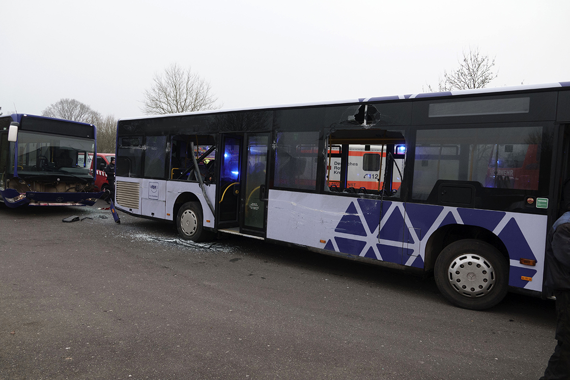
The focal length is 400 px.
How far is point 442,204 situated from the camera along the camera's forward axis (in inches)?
213

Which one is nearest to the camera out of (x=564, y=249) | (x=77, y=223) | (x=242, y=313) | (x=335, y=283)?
(x=564, y=249)

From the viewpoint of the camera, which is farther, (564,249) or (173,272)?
(173,272)

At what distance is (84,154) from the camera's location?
488 inches

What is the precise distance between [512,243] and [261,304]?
126 inches

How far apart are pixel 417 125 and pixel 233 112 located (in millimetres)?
3828

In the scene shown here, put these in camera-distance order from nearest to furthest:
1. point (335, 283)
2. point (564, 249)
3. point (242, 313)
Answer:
point (564, 249), point (242, 313), point (335, 283)

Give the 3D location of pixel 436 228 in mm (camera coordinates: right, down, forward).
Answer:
(2071, 520, 5449)

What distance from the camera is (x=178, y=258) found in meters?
7.44

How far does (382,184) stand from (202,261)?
354 cm

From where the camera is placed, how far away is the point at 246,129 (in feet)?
25.7

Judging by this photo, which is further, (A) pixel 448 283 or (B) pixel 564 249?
(A) pixel 448 283

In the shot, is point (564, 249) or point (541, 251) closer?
point (564, 249)

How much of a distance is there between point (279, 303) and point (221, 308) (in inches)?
29.9

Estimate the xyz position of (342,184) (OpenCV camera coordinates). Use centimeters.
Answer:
(106, -9, 734)

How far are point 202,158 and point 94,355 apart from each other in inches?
234

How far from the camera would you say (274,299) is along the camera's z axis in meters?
5.34

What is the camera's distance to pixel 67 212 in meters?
13.0

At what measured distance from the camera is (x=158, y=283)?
19.1ft

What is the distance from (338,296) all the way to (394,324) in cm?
113

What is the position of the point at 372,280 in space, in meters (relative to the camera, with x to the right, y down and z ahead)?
(1.45, 1.49, 6.59)

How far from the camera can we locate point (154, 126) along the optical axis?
31.5 ft

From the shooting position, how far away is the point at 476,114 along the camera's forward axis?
17.1 feet
